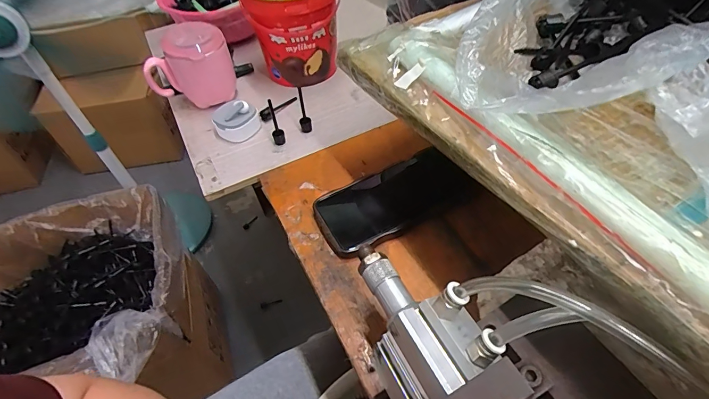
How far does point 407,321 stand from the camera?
0.225 m

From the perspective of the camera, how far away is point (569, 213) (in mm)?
207

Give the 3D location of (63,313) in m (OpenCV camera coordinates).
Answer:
(-0.584, 0.229, 0.760)

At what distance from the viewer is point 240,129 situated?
0.484m

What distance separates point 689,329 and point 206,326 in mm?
885

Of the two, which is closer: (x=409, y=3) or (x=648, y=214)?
(x=648, y=214)

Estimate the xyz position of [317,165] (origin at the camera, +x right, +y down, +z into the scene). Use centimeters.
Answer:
(-4.5, -4.0, 45.3)

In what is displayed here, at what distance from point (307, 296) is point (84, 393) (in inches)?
34.52

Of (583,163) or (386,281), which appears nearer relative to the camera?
(583,163)

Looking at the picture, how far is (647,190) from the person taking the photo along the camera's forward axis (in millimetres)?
218

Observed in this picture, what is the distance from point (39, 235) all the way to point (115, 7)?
2.844ft

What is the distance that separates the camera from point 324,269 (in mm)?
362

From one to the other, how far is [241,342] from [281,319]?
122mm

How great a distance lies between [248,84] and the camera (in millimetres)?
590

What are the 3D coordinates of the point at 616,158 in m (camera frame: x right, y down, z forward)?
(0.162, -0.026, 0.237)

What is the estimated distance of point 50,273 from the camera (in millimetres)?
784

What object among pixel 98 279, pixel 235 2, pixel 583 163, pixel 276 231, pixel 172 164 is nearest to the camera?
pixel 583 163

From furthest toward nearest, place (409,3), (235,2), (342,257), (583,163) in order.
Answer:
1. (235,2)
2. (409,3)
3. (342,257)
4. (583,163)

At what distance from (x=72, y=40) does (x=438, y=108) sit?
94.2 centimetres

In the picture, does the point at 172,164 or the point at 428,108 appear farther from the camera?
the point at 172,164

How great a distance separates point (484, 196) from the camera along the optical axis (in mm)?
396

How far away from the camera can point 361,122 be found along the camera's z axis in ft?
1.650

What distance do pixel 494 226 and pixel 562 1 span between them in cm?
21.0
